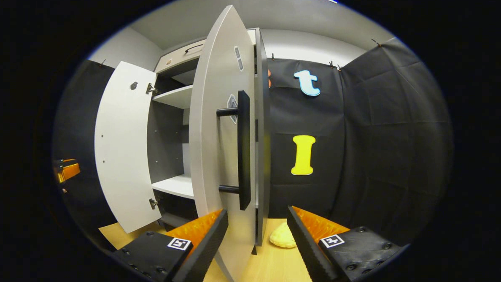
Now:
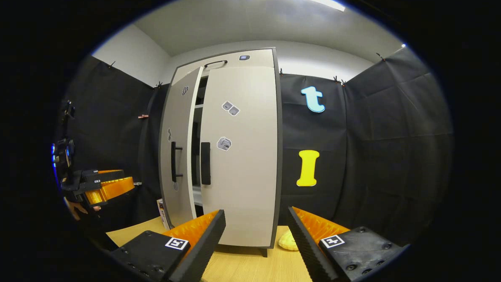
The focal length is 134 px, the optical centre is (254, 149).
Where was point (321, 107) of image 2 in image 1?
[316, 91]
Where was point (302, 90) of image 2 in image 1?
[295, 74]
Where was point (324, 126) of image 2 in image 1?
[319, 111]
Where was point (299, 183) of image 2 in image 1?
[294, 171]
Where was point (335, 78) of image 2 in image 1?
[331, 63]
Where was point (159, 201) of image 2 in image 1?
hidden
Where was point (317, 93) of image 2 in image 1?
[311, 76]
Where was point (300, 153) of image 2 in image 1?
[295, 138]
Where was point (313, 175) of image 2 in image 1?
[309, 162]
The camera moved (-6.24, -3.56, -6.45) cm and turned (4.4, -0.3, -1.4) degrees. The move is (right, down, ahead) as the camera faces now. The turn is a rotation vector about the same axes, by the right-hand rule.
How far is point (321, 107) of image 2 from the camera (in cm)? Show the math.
Same point in image 1: (316, 91)
Lens distortion: too large to triangulate
Estimated depth ≈ 97.6 cm
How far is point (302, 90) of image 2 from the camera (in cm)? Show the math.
Same point in image 1: (295, 74)
Lens distortion: too large to triangulate
Estimated depth ≈ 101.4 cm
